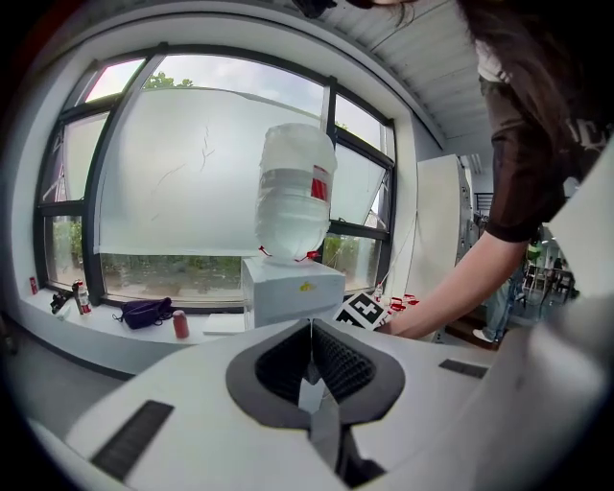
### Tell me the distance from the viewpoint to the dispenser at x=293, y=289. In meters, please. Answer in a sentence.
From the look of it, the dispenser at x=293, y=289 is 0.375 m from the camera.

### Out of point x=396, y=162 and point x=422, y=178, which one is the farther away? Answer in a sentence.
Ranking point x=396, y=162 and point x=422, y=178 by depth, the farther comes out as point x=396, y=162.

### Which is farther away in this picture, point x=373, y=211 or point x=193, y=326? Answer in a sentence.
When point x=373, y=211 and point x=193, y=326 are compared by camera distance, the farther is point x=373, y=211.

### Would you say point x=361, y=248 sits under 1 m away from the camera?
No.

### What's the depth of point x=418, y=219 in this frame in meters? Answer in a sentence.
In camera coordinates, point x=418, y=219 has a depth of 1.201 m.

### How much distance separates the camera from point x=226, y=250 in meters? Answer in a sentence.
The camera sees point x=226, y=250 at a depth of 0.884 m.

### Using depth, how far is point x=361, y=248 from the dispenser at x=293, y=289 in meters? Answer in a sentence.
The segment joining point x=361, y=248 and the dispenser at x=293, y=289 has a length of 1.254 m.

